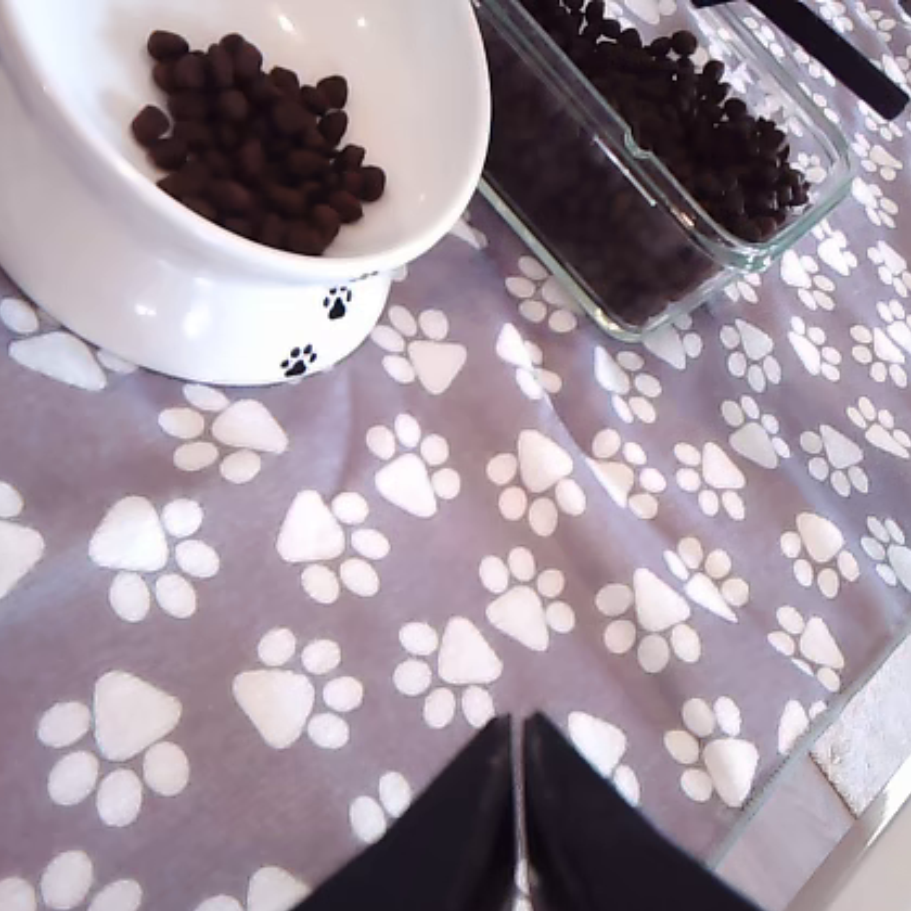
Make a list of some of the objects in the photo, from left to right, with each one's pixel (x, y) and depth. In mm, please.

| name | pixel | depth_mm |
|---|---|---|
| brown kibble | [152, 122] | 244 |
| brown kibble | [163, 44] | 250 |
| brown kibble | [170, 152] | 245 |
| brown kibble | [187, 105] | 251 |
| brown kibble | [189, 72] | 250 |
| brown kibble | [220, 61] | 253 |
| brown kibble | [231, 105] | 252 |
| brown kibble | [231, 196] | 242 |
| brown kibble | [248, 59] | 259 |
| brown kibble | [289, 118] | 261 |
| brown kibble | [302, 163] | 259 |
| brown kibble | [324, 217] | 255 |
| brown kibble | [332, 126] | 273 |
| brown kibble | [335, 92] | 278 |
| brown kibble | [348, 209] | 264 |
| brown kibble | [374, 178] | 270 |

